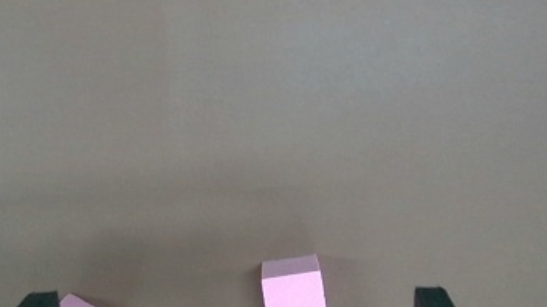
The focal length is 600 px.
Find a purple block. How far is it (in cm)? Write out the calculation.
Pixel: (290, 281)
Endpoints: (264, 300), (322, 292)
Size in the image = sqrt((322 - 264)**2 + (300 - 292)**2) = 59 px
Actual size ~ 5.9 cm
Distance = focal length * actual size / size in the image = 600 * 5.9 / 59 = 60.0 cm
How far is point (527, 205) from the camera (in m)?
0.656
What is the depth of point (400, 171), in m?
0.659
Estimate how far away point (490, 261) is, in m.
0.655
